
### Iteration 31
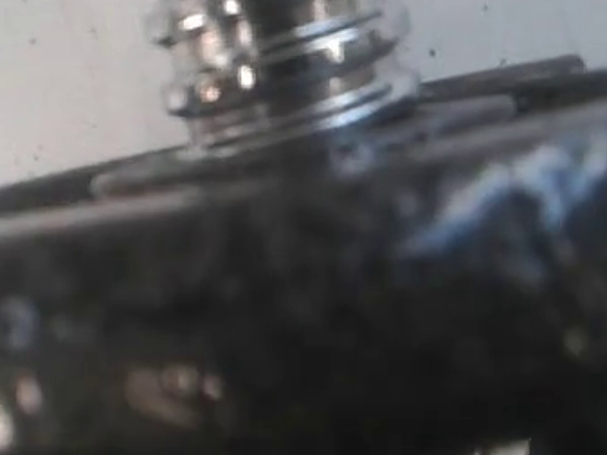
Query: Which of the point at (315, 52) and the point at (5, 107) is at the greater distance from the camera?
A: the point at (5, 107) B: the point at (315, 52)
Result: A

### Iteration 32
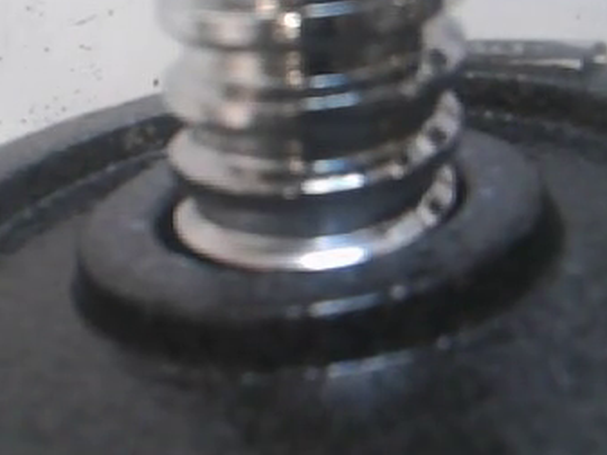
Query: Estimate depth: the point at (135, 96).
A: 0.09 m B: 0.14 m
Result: B
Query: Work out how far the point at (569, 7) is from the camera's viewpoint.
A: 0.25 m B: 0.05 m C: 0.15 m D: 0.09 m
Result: C
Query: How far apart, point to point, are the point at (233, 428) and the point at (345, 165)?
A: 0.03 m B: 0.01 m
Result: A
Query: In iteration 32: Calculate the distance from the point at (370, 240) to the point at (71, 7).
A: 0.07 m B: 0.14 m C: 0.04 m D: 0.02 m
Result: A
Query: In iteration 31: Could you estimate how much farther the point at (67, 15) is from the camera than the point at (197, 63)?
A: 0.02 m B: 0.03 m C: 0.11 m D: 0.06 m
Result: D
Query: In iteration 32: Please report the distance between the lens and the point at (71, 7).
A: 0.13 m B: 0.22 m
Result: A
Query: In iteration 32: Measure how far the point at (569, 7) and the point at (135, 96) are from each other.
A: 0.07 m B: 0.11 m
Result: A
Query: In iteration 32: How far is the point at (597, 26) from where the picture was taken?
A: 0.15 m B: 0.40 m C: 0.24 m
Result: A
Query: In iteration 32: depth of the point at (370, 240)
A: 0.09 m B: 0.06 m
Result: A
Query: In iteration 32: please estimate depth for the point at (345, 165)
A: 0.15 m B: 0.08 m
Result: B
